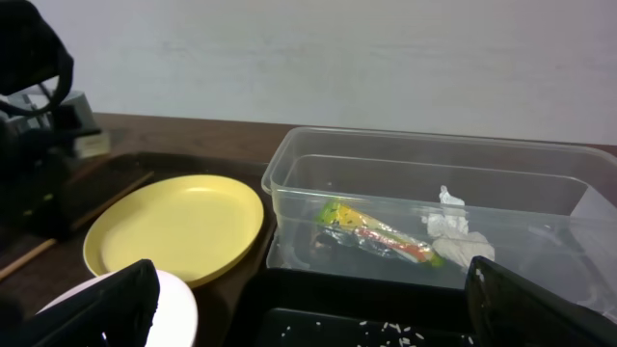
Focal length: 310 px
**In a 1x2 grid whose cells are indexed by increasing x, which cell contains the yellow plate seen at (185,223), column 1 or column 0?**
column 0

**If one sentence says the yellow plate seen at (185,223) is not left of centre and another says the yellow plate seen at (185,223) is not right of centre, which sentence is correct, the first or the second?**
the second

